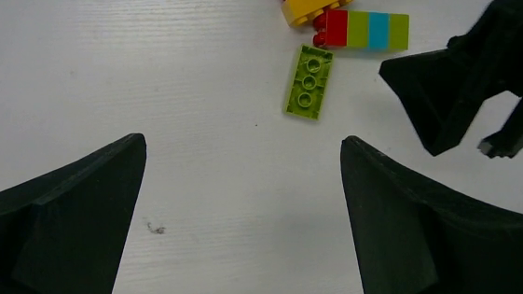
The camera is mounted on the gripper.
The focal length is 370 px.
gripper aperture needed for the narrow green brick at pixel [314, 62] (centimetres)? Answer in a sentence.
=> A grasp on the narrow green brick at pixel [314, 62] requires a jaw opening of about 3.1 centimeters.
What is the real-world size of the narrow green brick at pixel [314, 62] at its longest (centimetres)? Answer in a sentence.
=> A ruler laid along the narrow green brick at pixel [314, 62] would read about 6.3 centimeters.
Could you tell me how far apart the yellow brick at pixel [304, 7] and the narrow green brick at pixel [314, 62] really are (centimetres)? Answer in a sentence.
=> In the real scene, the yellow brick at pixel [304, 7] and the narrow green brick at pixel [314, 62] are separated by 5.1 centimeters, point to point.
